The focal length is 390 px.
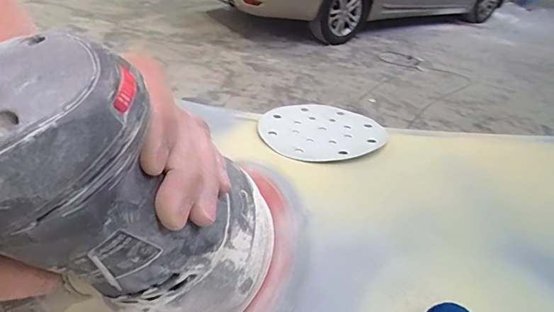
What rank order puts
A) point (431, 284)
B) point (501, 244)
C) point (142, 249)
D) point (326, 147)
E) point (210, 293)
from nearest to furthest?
1. point (142, 249)
2. point (210, 293)
3. point (431, 284)
4. point (501, 244)
5. point (326, 147)

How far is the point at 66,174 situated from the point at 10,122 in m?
0.022

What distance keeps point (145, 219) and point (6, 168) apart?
0.060 m

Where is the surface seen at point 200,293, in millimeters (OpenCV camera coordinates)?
(-39, 70, 202)

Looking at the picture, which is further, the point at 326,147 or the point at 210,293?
the point at 326,147

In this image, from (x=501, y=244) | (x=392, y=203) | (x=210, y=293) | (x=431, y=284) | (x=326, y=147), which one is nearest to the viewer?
(x=210, y=293)

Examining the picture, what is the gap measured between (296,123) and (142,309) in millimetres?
310

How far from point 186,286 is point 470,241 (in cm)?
23.6

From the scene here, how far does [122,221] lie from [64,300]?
0.137m

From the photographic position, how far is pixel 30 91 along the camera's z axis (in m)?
0.124

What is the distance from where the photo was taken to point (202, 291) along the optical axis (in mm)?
202

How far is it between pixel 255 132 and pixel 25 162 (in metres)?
0.336

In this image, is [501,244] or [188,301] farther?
[501,244]

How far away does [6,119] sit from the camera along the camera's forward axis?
120mm

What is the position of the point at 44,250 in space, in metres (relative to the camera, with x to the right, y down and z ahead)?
(-0.091, 0.037, 0.154)

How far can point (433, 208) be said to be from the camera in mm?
363

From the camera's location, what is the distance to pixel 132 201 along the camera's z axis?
0.160m

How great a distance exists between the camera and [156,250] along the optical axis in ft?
0.592

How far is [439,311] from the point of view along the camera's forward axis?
240 mm

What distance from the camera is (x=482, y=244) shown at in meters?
0.318

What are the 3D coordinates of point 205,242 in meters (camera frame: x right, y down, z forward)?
(-0.036, 0.044, 0.197)

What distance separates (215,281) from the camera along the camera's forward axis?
201 millimetres

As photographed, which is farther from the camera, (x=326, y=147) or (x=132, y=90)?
(x=326, y=147)
